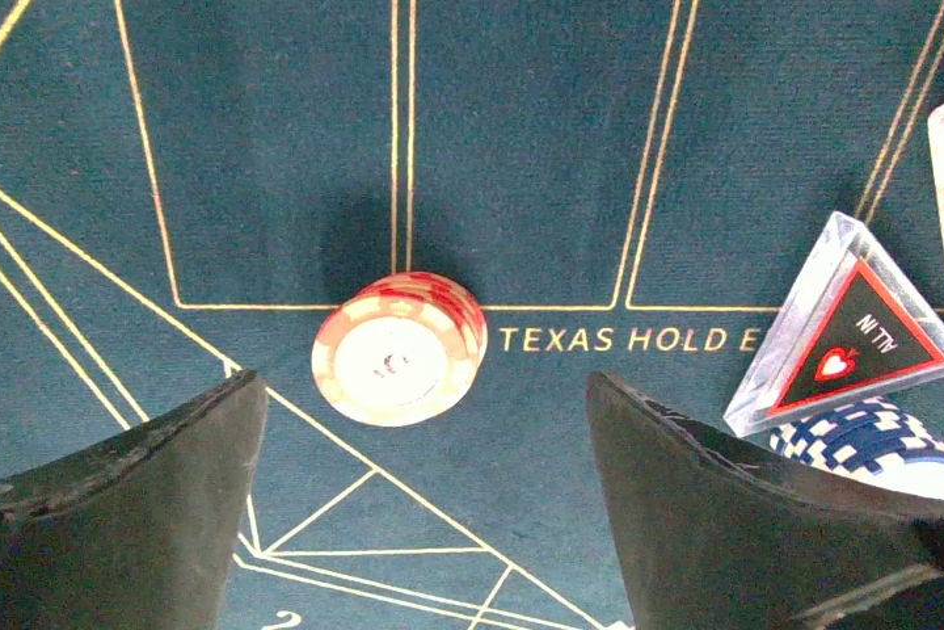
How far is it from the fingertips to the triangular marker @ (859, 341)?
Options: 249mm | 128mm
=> 128mm
